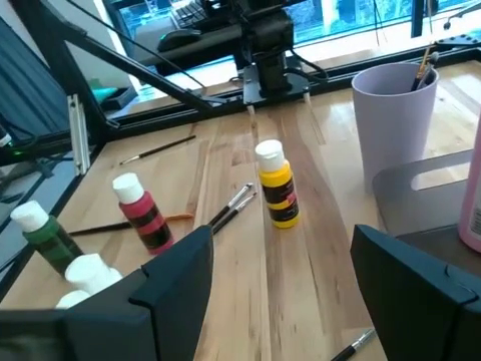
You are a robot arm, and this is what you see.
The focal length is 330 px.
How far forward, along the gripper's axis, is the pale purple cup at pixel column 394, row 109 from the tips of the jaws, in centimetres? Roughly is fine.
~19 centimetres

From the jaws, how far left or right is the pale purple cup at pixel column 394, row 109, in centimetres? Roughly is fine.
right by 11 centimetres

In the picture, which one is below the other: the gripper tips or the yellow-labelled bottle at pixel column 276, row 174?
the gripper tips

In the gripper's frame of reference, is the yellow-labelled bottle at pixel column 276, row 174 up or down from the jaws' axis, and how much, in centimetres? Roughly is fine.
down by 5 centimetres

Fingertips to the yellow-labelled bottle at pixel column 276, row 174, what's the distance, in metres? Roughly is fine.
~0.21 metres

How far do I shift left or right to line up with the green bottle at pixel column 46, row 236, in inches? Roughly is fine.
left by 9 inches

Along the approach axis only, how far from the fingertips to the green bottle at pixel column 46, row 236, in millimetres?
~198 millimetres

